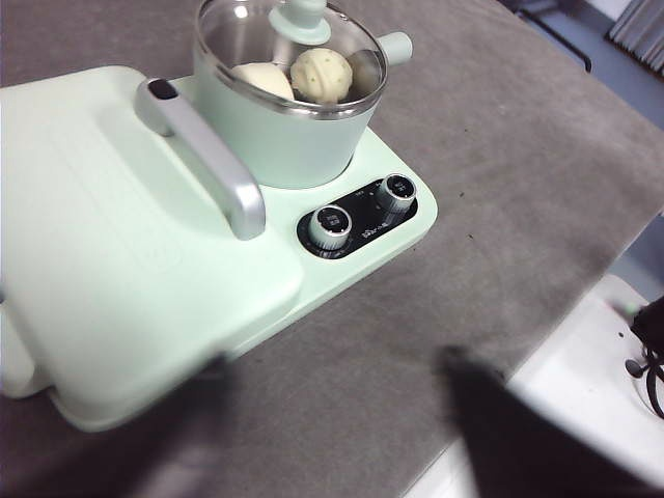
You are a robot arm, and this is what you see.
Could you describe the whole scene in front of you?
A mint-green cooking appliance sits on a grey-brown surface, with a wide lid with a silvery handle on one side and a small pot beside it. The pot has a clear lid, and pale bun-like items can be seen inside. Two knobs are set in a dark panel on the front of the appliance, and blurry dark shapes show at the bottom of your view.
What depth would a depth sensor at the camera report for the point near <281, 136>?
about 0.361 meters
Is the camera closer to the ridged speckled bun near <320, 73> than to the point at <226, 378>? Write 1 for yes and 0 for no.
0
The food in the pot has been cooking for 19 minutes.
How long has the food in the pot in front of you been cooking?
19 minutes
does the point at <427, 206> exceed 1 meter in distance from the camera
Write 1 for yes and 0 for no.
0
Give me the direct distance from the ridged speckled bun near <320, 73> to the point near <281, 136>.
about 0.087 meters
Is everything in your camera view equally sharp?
No, the dark shapes at the bottom edge are very blurry, while the appliance is clearer.
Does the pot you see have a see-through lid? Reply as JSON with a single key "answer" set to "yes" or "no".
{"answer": "yes"}
